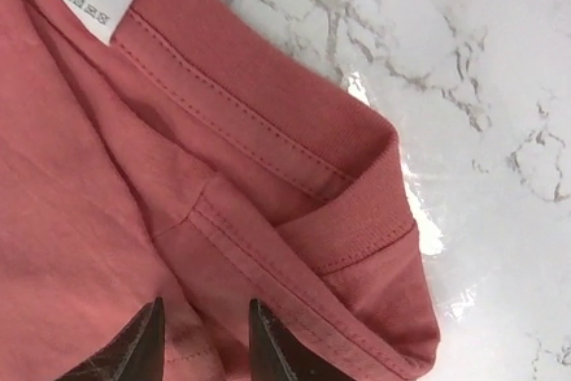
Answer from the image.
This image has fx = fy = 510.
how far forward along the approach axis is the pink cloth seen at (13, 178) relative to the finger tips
34 mm.
